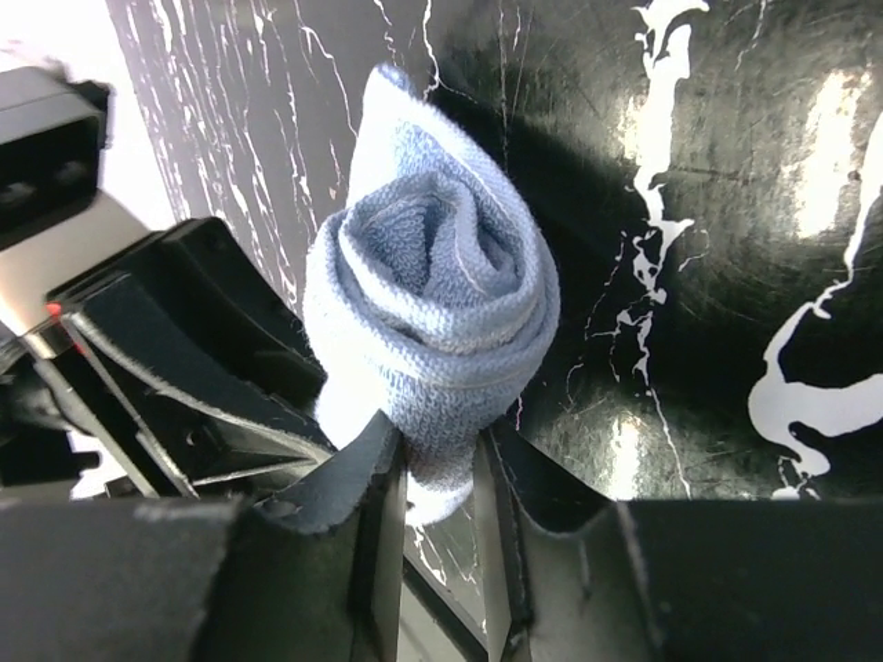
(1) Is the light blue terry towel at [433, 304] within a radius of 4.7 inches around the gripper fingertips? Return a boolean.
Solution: true
